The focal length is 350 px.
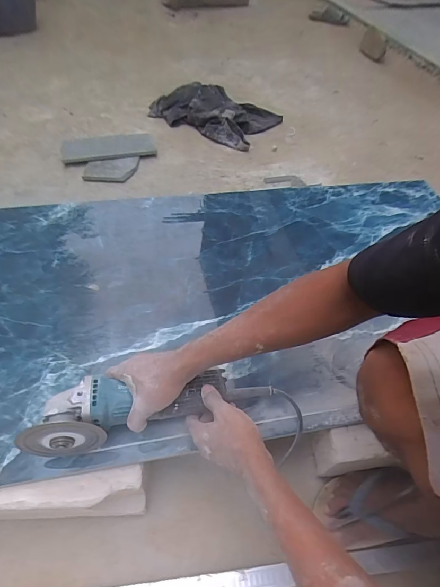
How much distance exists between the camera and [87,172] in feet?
3.520

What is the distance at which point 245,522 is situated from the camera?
0.529 metres

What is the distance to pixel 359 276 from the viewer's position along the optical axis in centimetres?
38.9

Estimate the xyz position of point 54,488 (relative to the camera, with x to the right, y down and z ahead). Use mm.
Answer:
(-219, 258, 453)

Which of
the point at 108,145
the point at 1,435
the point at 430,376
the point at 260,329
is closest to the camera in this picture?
the point at 430,376

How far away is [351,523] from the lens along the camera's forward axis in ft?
1.648

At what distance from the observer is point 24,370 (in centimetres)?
55.0

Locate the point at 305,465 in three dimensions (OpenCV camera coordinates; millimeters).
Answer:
(146, 292, 586)

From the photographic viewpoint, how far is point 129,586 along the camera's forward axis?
0.463 m

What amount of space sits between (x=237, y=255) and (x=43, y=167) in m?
0.762

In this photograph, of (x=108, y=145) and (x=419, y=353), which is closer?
(x=419, y=353)

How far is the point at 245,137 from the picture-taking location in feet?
4.233

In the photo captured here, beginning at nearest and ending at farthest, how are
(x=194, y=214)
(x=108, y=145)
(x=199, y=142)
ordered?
(x=194, y=214)
(x=108, y=145)
(x=199, y=142)

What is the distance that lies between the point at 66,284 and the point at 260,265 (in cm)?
38.5

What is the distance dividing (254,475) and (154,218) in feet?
1.935

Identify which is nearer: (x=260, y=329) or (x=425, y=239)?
(x=425, y=239)

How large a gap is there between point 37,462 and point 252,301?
0.426 m

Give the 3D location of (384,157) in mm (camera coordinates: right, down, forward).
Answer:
(588, -486, 1269)

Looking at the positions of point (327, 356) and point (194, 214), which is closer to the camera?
point (327, 356)

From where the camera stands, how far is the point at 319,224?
821mm

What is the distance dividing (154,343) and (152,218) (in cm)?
32.8

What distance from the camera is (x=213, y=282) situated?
0.685m

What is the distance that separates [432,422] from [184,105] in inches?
53.18
